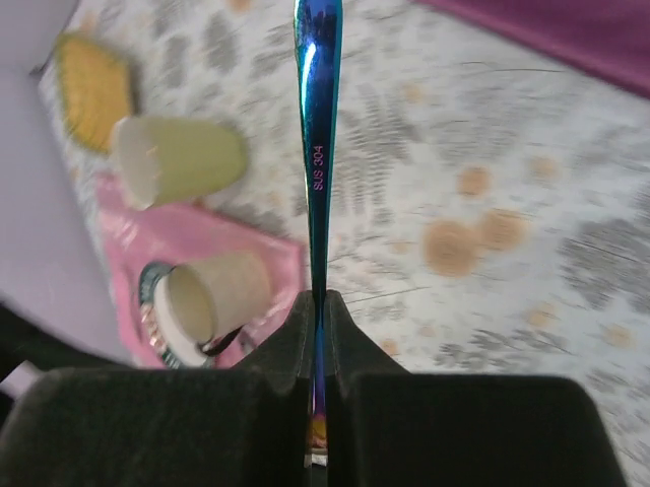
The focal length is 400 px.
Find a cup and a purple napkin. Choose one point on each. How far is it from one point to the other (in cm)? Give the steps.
Cup: pixel (168, 159), depth ~ 35.2 cm
Purple napkin: pixel (599, 36), depth ~ 21.6 cm
Difference in the image plane ~ 29.2 cm
Depth difference = 35.2 - 21.6 = 13.6 cm
Distance = sqrt(difference in the image plane**2 + depth difference**2) = sqrt(29.2**2 + 13.6**2) = 32.2 cm
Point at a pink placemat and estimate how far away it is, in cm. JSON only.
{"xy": [175, 233], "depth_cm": 55.1}
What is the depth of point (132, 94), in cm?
55.5
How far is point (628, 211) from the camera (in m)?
0.23
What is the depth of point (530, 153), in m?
0.26
